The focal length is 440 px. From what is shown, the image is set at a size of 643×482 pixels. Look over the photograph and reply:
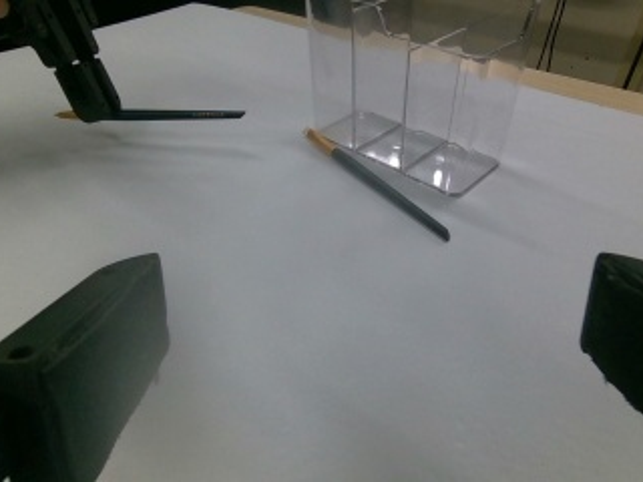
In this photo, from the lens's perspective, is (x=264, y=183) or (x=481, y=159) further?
(x=264, y=183)

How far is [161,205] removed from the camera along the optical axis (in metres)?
0.278

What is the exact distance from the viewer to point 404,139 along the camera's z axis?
26.9 centimetres

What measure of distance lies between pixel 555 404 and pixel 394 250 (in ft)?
0.344

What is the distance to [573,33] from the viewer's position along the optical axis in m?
1.263

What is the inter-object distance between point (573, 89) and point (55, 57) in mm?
449

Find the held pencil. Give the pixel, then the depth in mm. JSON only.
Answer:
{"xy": [179, 115], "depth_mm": 324}

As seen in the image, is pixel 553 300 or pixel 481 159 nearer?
pixel 553 300

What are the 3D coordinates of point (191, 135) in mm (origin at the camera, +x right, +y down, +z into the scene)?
(-102, -84, 347)

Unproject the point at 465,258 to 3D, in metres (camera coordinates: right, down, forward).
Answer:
(0.076, 0.009, 0.228)

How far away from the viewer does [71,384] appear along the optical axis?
0.061 m

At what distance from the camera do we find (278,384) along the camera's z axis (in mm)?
179

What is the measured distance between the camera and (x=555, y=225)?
9.61 inches

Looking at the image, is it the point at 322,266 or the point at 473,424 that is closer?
the point at 473,424

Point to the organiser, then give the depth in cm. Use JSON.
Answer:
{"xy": [410, 91], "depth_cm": 24.8}

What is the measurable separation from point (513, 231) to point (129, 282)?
0.714ft

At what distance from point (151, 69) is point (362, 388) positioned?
1.397 ft

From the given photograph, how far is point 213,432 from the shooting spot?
166 millimetres

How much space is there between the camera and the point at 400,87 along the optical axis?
0.252 meters
